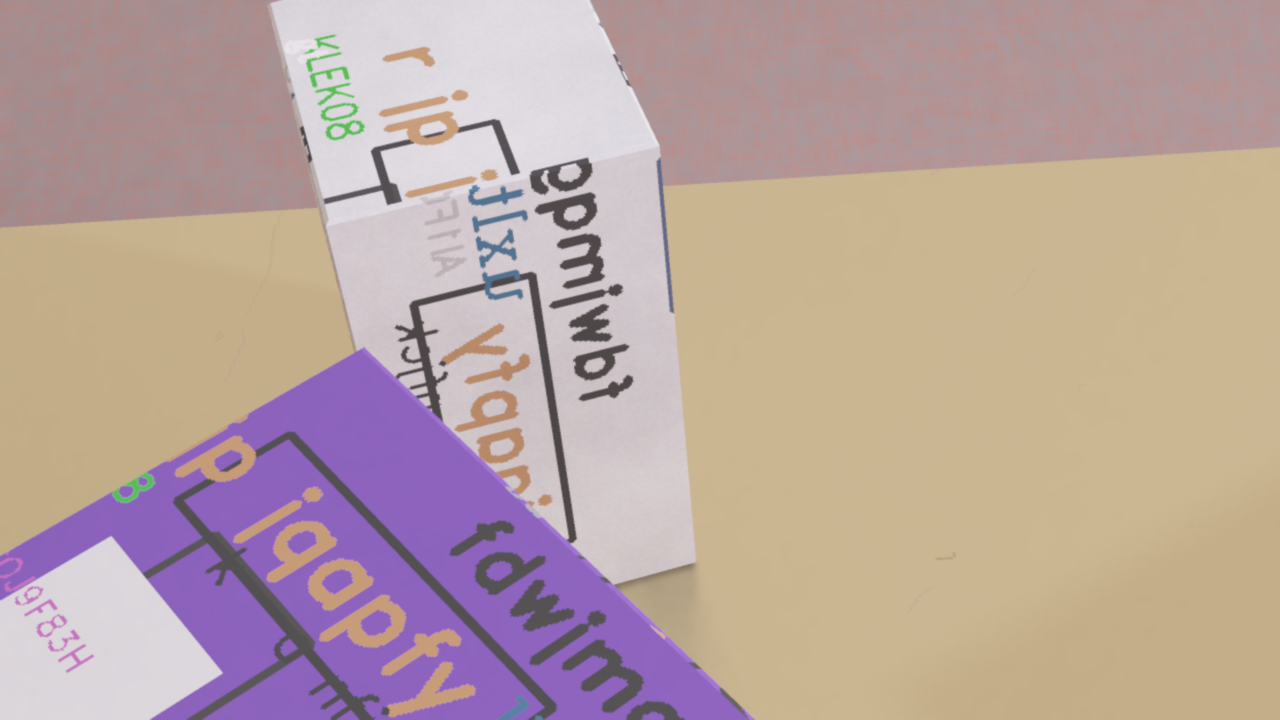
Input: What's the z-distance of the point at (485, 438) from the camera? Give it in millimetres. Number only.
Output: 408
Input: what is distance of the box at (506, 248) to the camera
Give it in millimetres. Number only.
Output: 375
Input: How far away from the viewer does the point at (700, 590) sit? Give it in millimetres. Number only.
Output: 449
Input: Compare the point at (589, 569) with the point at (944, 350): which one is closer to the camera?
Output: point at (589, 569)
